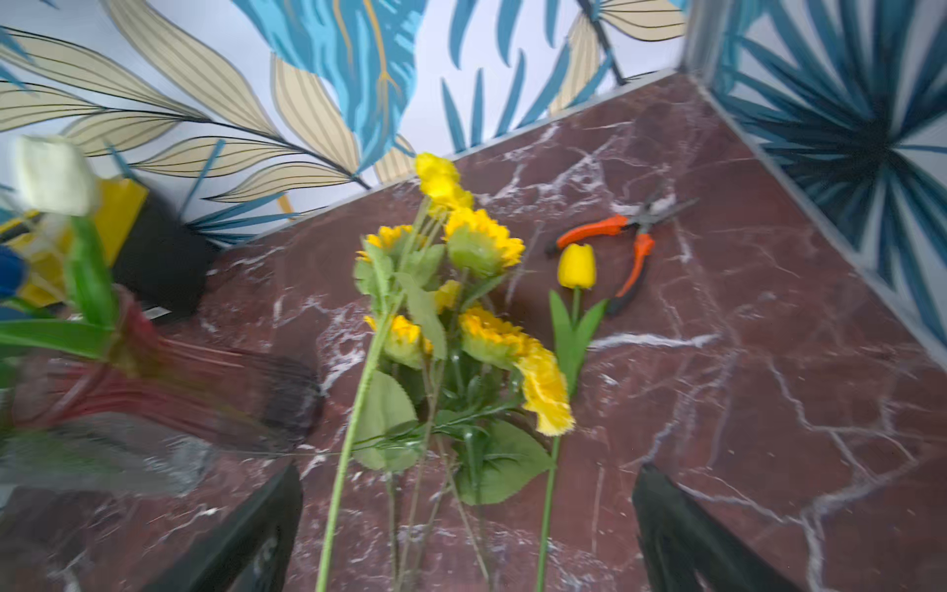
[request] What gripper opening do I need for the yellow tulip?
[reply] Around 3.8 cm, I'd say.
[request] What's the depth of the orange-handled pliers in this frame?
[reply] The depth is 34.3 cm.
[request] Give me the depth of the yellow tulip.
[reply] It's 34.5 cm away.
